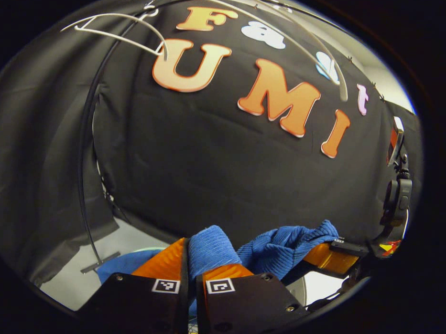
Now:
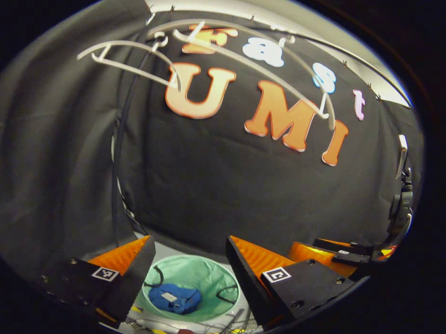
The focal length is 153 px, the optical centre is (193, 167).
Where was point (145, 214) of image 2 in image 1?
[125, 199]
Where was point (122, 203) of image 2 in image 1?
[101, 186]
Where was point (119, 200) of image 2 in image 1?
[98, 182]
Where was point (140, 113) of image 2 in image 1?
[125, 89]
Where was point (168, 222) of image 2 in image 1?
[150, 207]
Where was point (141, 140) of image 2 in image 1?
[124, 118]
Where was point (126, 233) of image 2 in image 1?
[105, 219]
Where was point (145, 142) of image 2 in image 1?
[128, 119]
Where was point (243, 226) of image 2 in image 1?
[231, 217]
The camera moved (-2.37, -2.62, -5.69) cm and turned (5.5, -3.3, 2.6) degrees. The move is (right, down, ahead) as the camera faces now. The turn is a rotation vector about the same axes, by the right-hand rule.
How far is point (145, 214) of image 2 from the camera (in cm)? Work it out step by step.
Same point in image 1: (125, 199)
Lens distortion: too large to triangulate
Depth ≈ 67.8 cm
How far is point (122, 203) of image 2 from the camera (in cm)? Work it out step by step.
Same point in image 1: (101, 186)
Lens distortion: too large to triangulate
Depth ≈ 53.5 cm
